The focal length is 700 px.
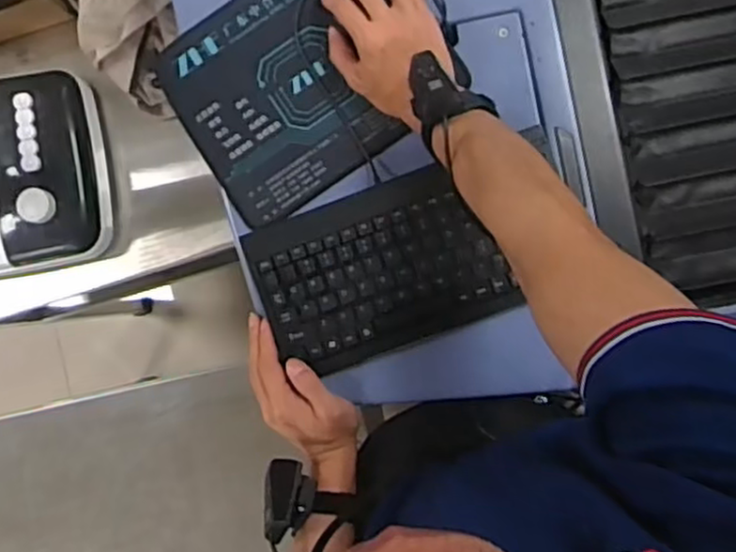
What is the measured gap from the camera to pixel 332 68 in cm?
67.4

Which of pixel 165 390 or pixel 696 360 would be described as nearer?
pixel 696 360

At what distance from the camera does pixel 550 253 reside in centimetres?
40.7

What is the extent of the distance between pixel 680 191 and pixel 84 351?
4.623ft

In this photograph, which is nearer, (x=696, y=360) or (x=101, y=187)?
(x=696, y=360)

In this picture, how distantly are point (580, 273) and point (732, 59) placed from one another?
390mm

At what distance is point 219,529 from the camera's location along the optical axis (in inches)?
37.94

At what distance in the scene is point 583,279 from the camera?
0.386m

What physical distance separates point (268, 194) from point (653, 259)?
36.9cm

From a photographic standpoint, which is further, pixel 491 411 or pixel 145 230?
pixel 145 230

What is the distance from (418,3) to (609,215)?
0.260m

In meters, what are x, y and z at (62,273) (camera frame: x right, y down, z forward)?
(-0.440, -0.003, 1.020)

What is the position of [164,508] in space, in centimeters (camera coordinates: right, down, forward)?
(-28.3, 32.4, 98.4)

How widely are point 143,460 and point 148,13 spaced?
596 mm

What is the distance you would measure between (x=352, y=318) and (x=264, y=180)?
0.524ft

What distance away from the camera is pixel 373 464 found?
68.2 cm

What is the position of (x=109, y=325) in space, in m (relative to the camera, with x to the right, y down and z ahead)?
(-0.599, 0.114, 1.638)

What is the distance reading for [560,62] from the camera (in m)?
0.657

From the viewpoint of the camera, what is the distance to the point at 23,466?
3.245 ft

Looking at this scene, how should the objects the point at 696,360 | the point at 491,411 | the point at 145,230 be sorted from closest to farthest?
the point at 696,360
the point at 491,411
the point at 145,230

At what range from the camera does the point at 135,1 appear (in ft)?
2.838

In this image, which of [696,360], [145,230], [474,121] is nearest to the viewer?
[696,360]

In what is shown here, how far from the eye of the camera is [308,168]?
676 millimetres
